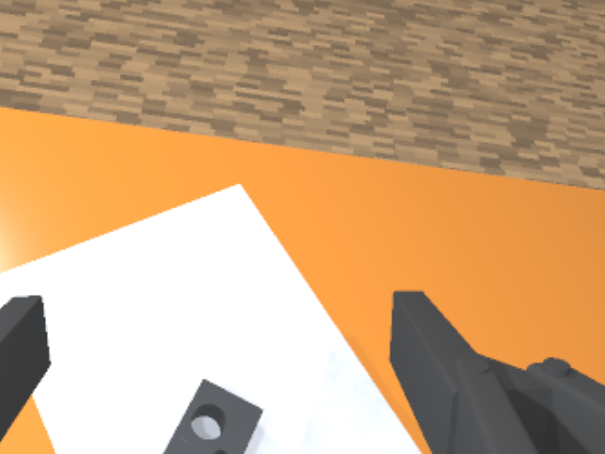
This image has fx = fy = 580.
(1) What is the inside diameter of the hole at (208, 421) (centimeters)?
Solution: 2.9
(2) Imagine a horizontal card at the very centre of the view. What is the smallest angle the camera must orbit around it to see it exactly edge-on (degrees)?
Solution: 54
